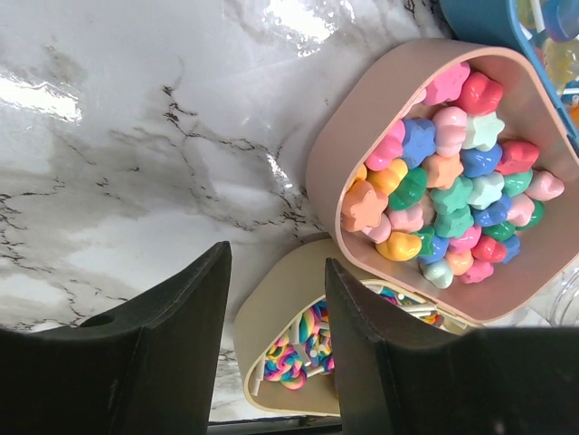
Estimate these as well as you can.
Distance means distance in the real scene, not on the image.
straight-line distance the spot at pixel (80, 208) to the spot at pixel (67, 236) ... 15 millimetres
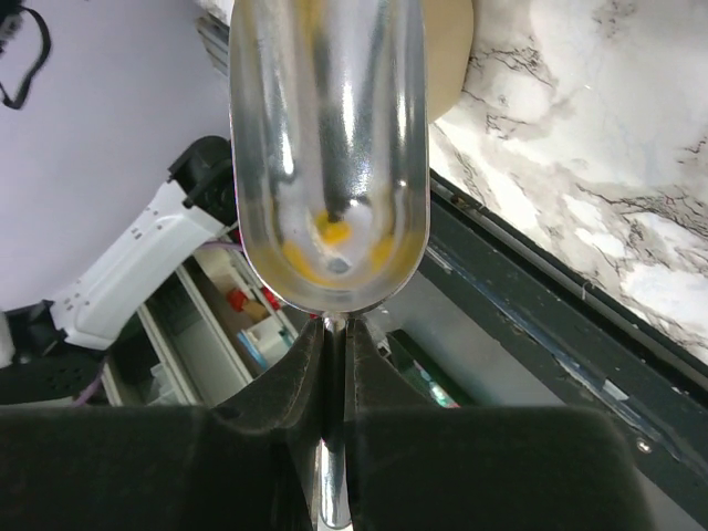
straight-line distance the spot at pixel (565, 73) to the spot at pixel (406, 326) ... 510 millimetres
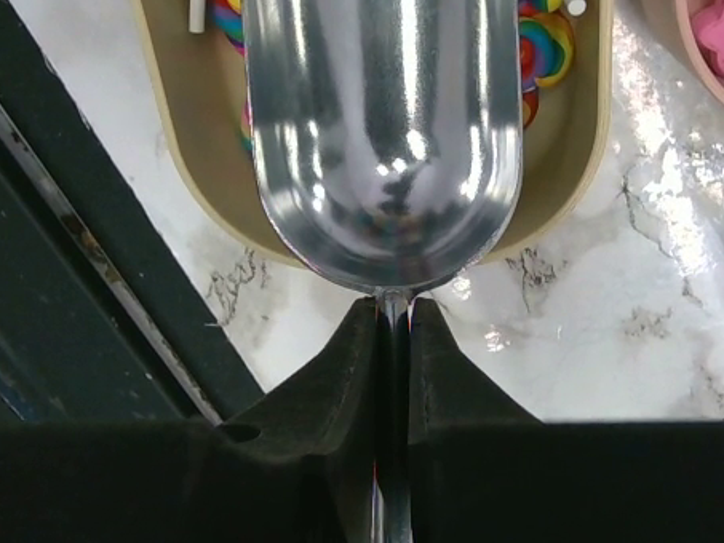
straight-line distance the spot at pixel (499, 55) to the spot at pixel (95, 206) ... 155 millimetres
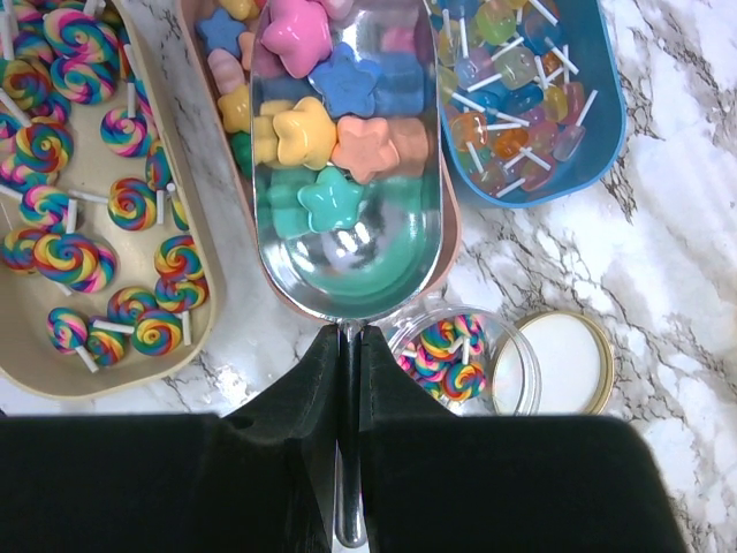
straight-line distance the spot at pixel (29, 325) to the spot at pixel (493, 453) ... 262 millimetres
